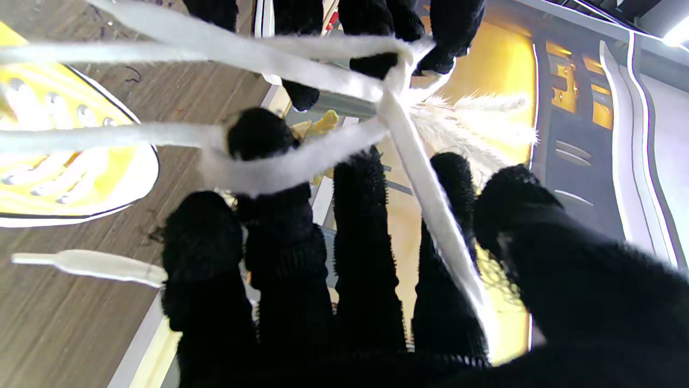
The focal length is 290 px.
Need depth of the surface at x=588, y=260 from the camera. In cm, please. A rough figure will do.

It's about 5 centimeters away.

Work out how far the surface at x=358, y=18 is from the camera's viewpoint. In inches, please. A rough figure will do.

Somewhere near 5 inches.

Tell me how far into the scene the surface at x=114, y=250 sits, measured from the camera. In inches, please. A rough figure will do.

Roughly 11 inches.

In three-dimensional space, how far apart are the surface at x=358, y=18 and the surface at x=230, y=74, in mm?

~310 millimeters

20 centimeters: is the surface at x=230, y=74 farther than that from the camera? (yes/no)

Yes.

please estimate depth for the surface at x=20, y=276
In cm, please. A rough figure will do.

The depth is 20 centimeters.

